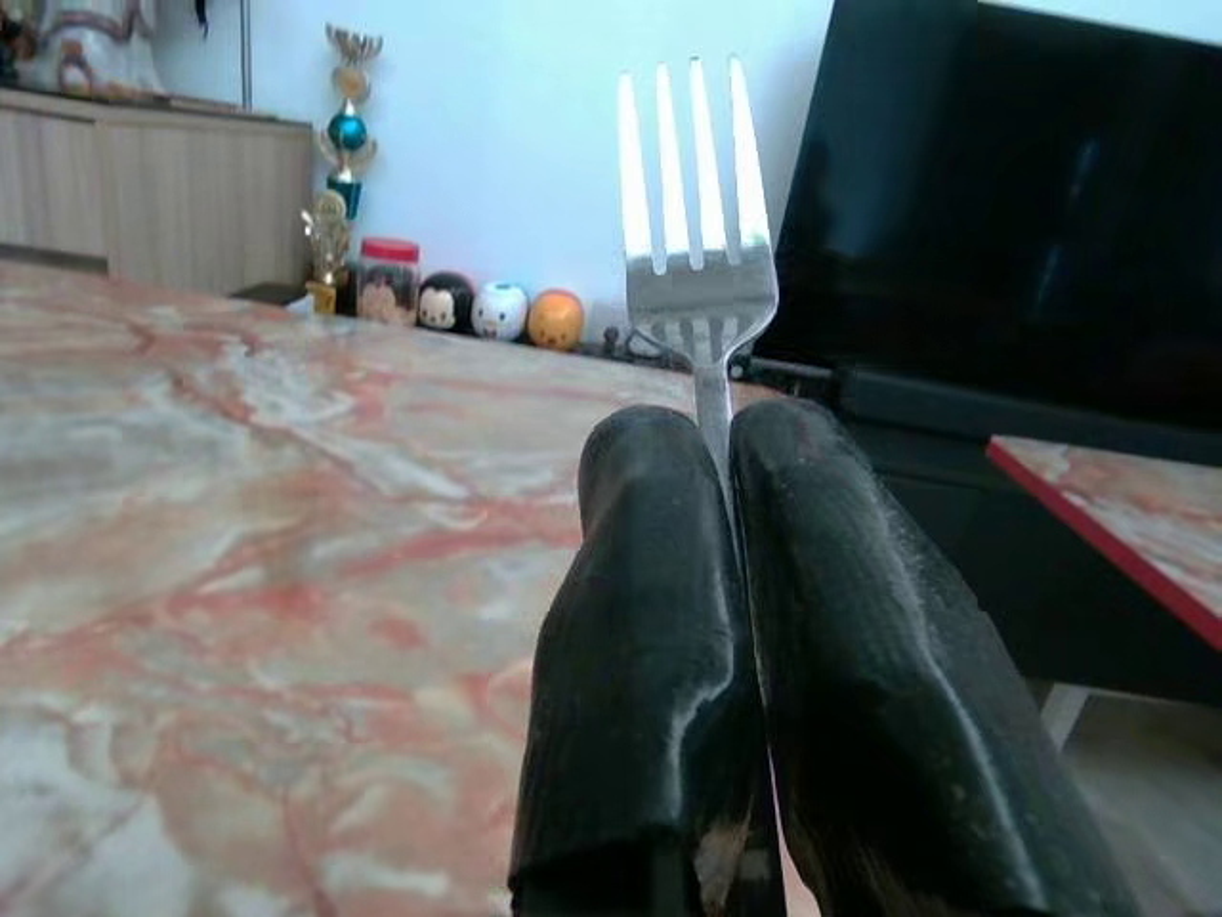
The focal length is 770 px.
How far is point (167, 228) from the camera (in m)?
1.002
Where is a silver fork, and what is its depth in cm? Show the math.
Pixel: (701, 310)
Edge pixels: (626, 290), (775, 282)
Span in pixels = sqrt((775 - 626)^2 + (290 - 282)^2) = 149 px
Actual span ≈ 2.3 cm
Distance = focal length * actual span / span in pixels = 770 * 2.3 / 149 = 11.9 cm
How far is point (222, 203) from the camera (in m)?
1.130
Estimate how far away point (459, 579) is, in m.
0.384
